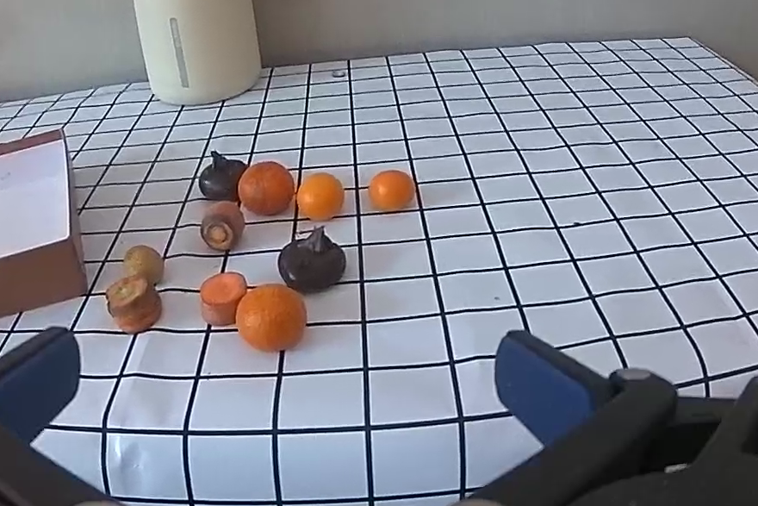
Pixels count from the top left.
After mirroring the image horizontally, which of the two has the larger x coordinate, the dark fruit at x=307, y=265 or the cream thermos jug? the cream thermos jug
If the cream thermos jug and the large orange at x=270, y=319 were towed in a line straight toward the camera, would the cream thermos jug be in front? no
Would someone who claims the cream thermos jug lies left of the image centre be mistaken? no
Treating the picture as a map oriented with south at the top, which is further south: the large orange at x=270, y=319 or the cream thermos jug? the cream thermos jug
